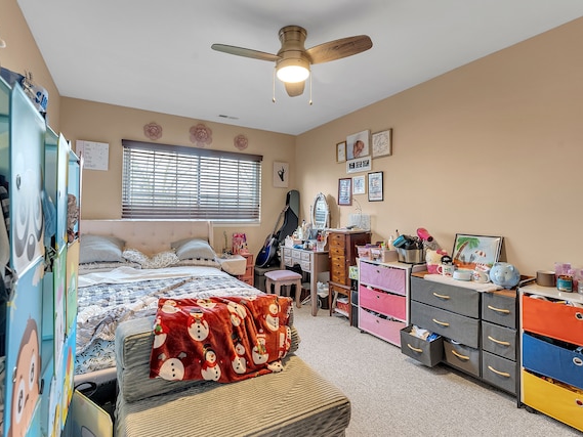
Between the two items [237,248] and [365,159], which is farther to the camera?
[237,248]

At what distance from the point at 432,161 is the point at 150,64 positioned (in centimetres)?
285

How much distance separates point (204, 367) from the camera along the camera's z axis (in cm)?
149

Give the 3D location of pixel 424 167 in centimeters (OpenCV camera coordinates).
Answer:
(136, -53, 318)

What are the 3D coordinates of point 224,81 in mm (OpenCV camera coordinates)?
(-683, -1406, 3152)

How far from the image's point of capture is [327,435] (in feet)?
4.56

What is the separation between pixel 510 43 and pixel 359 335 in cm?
294

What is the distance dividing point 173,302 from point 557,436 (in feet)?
7.78

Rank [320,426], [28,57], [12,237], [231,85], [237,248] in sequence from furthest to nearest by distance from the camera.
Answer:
[237,248] → [231,85] → [28,57] → [320,426] → [12,237]

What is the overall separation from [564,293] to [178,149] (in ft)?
14.2

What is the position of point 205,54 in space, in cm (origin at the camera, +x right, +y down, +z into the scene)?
(-74, -141, 264)

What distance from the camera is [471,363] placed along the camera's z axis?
2.36m

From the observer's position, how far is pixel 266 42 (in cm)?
247

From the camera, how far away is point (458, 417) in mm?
1989

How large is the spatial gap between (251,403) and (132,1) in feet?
8.08

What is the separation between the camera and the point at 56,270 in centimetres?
92

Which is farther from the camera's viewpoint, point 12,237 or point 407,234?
point 407,234

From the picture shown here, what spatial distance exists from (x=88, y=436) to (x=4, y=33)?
2.30 metres

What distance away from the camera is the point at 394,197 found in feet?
11.5

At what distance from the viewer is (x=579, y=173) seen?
2.16 m

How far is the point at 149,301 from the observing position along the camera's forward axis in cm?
223

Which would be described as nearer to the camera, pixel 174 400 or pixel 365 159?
pixel 174 400

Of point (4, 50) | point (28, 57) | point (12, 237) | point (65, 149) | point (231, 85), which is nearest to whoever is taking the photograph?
point (12, 237)
